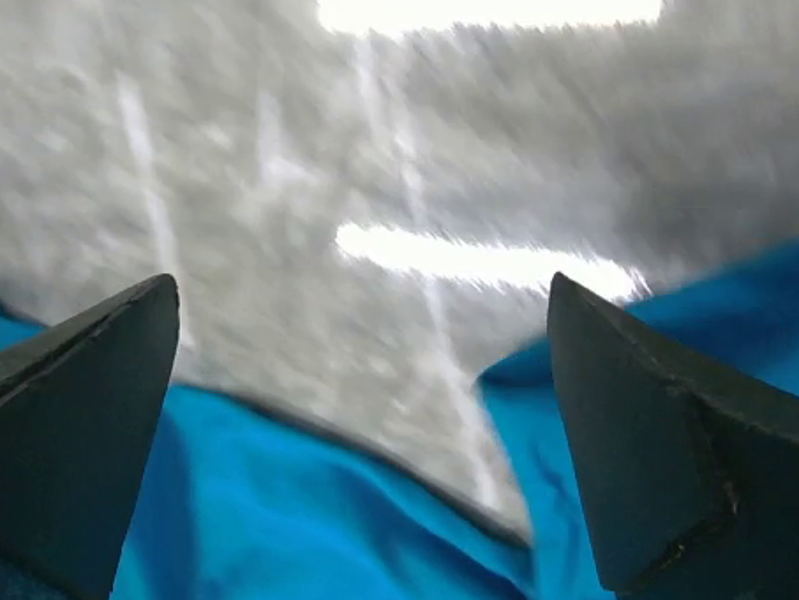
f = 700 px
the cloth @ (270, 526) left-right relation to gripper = left
